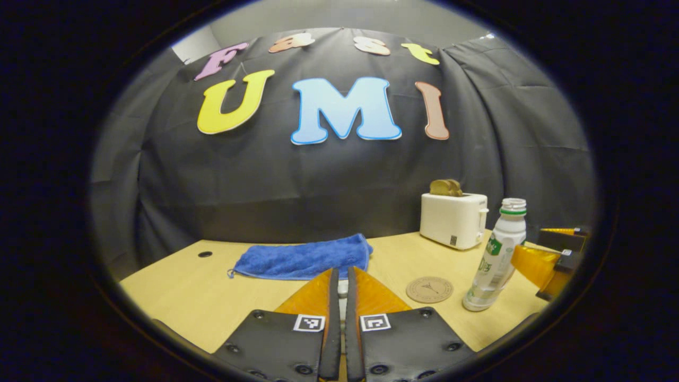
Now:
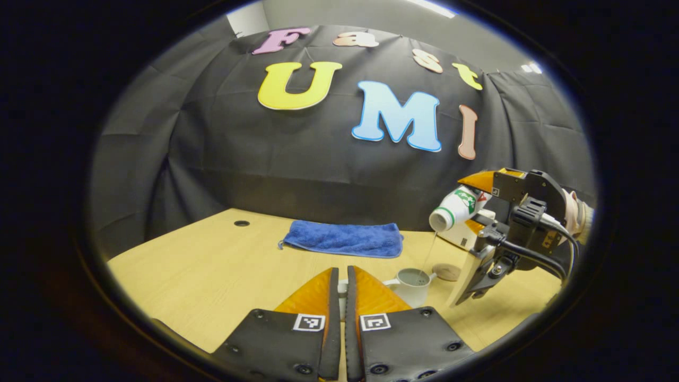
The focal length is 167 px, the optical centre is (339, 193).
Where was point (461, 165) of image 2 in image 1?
[434, 148]
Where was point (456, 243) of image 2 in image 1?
[445, 243]
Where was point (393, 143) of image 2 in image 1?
[341, 140]
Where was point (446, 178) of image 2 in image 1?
[419, 165]
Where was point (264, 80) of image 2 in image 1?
[202, 105]
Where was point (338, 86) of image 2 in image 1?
[273, 94]
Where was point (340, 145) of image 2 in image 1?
[282, 156]
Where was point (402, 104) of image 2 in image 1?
[344, 94]
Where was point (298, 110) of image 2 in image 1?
[233, 129]
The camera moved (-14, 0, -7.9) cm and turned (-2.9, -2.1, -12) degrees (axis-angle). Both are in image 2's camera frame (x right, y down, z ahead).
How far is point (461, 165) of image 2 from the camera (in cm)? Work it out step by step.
In image 1: (434, 148)
Lens distortion: too large to triangulate
Depth by eye ≈ 61.5 cm
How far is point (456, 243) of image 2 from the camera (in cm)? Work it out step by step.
In image 1: (445, 243)
Lens distortion: too large to triangulate
Depth by eye ≈ 48.2 cm
